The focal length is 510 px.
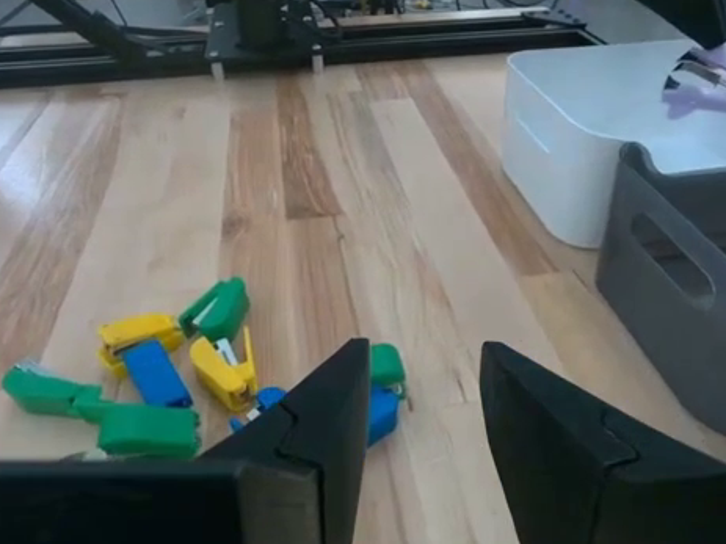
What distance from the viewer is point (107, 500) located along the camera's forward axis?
3.6 centimetres

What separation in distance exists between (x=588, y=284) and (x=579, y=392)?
0.794ft

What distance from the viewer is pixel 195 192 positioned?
0.382 metres

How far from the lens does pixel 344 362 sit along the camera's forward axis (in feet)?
0.304

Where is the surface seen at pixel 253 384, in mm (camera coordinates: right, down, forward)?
(-51, 52, 238)

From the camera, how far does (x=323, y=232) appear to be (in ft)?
1.117

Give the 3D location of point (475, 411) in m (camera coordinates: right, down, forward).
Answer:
(0.053, 0.065, 0.236)

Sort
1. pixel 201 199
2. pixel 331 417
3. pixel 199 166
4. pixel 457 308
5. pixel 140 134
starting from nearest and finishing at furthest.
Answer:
pixel 331 417 < pixel 457 308 < pixel 201 199 < pixel 199 166 < pixel 140 134

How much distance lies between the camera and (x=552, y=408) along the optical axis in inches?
2.82

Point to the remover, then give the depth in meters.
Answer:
(714, 80), 0.318 meters

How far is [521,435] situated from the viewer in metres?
0.080

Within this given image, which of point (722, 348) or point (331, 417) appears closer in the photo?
point (331, 417)

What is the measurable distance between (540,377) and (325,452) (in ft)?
0.132

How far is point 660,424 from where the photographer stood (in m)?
0.227

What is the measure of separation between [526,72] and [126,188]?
30.6 centimetres

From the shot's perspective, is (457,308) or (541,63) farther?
(541,63)

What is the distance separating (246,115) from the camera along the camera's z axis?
1.569 feet

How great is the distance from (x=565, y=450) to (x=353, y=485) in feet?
0.120
